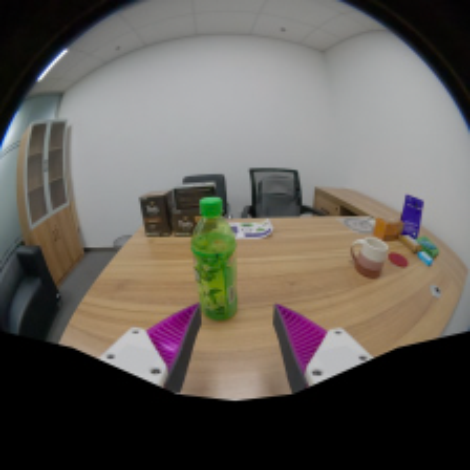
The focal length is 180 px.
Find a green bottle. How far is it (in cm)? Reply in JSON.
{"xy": [215, 261], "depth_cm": 23.9}
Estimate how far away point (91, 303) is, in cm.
29.0
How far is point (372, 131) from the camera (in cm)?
100.5
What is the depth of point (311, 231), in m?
0.61
